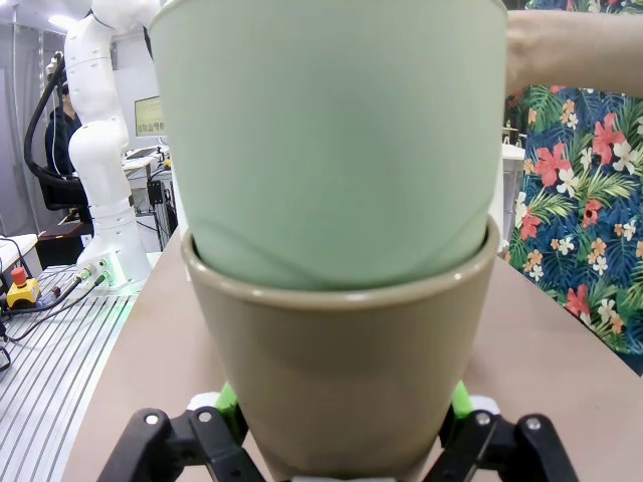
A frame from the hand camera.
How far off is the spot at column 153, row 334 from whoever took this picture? About 41.2 cm
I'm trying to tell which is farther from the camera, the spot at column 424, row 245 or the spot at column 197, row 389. The spot at column 197, row 389
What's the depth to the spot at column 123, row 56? About 338.4 cm
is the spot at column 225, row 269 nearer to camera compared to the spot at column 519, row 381 Yes
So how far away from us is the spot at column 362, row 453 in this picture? About 8.6 cm
